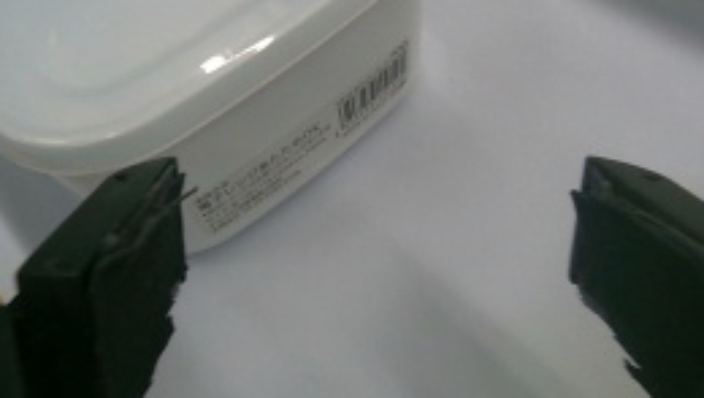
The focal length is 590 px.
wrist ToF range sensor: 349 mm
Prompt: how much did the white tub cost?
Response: Can't tell from the photo.

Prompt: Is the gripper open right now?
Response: Yes, the two dark jaws are spread apart.

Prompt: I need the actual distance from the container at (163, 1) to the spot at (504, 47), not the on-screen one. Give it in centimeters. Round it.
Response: Approximately 11 cm

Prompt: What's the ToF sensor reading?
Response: The wrist ToF sensor reads 349 mm.

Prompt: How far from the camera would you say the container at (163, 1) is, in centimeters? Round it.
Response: Approximately 12 cm

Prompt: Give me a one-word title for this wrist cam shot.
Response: Workspace

